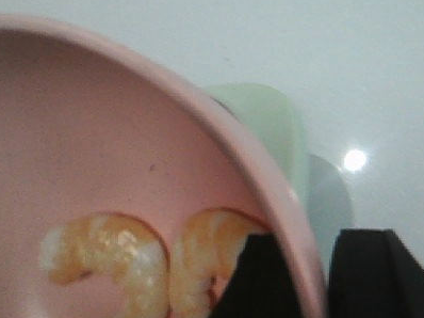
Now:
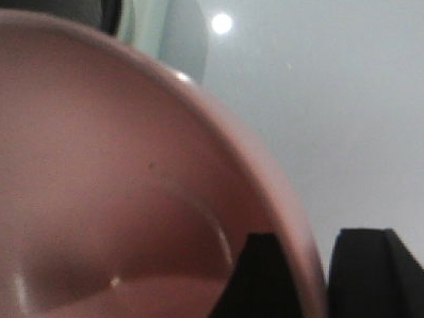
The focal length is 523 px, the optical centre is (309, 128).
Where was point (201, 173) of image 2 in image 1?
out of view
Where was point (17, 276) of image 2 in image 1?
out of view
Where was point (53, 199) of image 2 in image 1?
out of view
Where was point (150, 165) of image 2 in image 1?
out of view
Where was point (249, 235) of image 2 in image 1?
on the gripper
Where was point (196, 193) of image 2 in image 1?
out of view
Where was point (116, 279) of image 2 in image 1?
out of view
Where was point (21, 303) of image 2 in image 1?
out of view
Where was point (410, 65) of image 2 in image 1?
out of view
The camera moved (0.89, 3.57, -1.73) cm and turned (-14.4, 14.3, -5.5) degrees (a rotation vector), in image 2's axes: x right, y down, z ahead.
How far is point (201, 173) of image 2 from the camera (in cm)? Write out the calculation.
In image 1: out of view, so can't triangulate
Estimated depth ~ 15.4 cm
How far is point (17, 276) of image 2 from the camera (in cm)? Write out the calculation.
In image 1: out of view, so can't triangulate
Estimated depth ~ 15.8 cm
